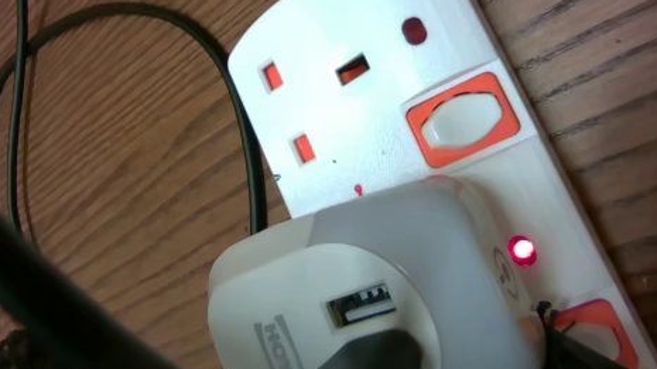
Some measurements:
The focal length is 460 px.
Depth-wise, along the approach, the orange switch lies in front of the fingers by 2.7cm.
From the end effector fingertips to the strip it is 6.4cm.
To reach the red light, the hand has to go right.
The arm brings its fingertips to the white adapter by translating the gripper 1.2cm right, 1.7cm up and 0.5cm back.
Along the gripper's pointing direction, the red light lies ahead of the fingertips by 1.2cm.
